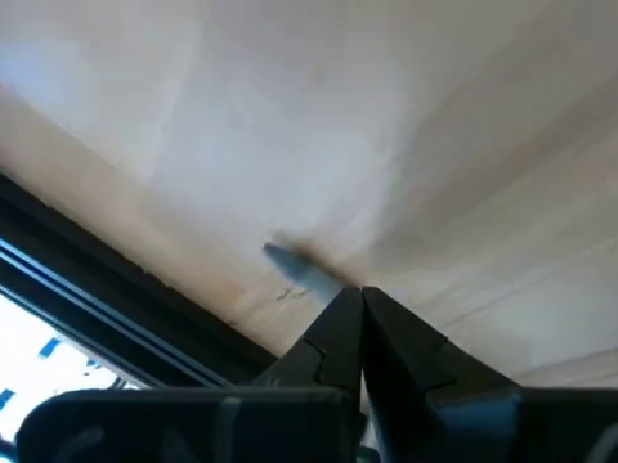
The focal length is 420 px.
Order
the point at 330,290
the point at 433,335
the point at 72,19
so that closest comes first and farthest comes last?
the point at 433,335
the point at 72,19
the point at 330,290

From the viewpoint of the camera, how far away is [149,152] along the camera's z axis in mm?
125

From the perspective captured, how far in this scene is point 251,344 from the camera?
186 mm

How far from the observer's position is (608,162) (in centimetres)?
7.3

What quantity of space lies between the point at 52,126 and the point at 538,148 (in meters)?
0.140

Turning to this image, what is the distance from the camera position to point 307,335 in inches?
3.02

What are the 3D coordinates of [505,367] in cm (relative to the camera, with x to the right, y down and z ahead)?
(6.1, 4.2, 12.6)

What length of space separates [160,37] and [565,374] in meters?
0.140

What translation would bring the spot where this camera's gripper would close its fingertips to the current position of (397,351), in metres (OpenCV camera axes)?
(0.000, 0.001, -0.038)

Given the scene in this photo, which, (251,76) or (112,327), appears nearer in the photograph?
(251,76)

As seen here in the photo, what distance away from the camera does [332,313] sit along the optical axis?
8.7 cm

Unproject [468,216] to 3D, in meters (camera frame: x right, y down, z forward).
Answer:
(0.036, -0.003, 0.094)

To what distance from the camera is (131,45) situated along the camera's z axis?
101mm

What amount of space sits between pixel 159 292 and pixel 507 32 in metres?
0.159

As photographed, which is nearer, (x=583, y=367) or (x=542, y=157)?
(x=542, y=157)

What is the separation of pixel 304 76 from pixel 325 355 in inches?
2.21

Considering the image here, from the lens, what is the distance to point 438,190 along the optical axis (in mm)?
93

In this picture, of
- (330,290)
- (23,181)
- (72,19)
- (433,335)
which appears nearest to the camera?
(433,335)

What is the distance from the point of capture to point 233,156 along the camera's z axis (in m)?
0.112

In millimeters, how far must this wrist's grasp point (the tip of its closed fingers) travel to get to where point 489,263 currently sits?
33

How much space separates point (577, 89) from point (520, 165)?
1.7 centimetres

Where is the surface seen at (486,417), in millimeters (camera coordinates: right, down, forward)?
(18, 18, 40)

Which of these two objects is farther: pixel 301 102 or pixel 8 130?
pixel 8 130

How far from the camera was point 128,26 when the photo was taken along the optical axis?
0.318ft

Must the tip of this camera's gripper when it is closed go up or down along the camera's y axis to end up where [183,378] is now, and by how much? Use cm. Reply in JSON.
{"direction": "down", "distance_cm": 4.6}

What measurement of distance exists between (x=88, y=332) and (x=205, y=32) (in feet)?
0.484

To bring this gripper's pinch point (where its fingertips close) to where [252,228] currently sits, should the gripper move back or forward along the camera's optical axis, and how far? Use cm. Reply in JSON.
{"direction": "forward", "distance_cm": 2.2}
